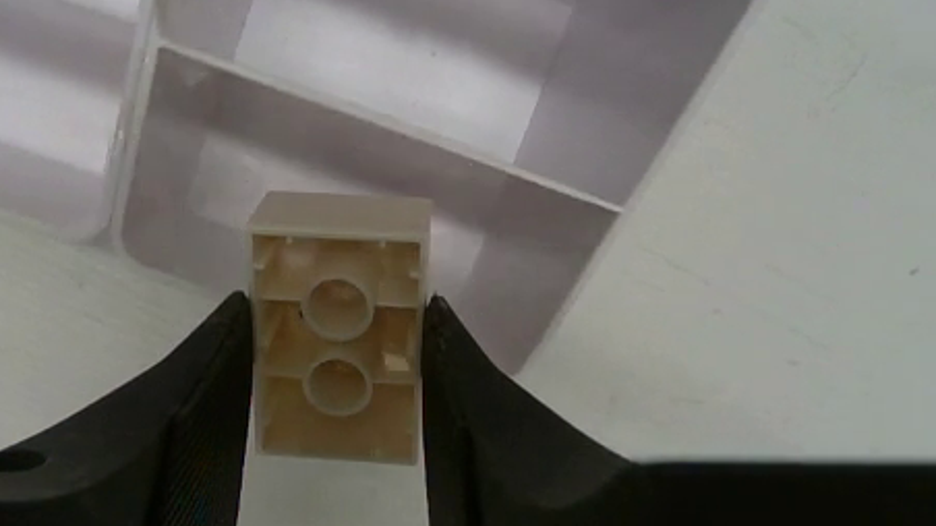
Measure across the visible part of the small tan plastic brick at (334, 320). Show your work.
True size ≈ 4.9 cm
Opposite edges: (327, 456), (341, 196)
Apparent size = √((341 − 327)² + (456 − 196)²) = 260 px
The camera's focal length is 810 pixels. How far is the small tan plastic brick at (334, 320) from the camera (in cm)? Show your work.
Depth = focal length × true size ÷ apparent size = 810 × 4.9 ÷ 260 = 15.3 cm
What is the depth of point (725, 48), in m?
0.136
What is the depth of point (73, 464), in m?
0.074
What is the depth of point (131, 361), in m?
0.248
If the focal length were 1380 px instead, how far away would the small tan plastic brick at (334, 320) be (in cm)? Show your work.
Depth = focal length × true size ÷ apparent size = 1380 × 4.9 ÷ 260 = 26.0 cm
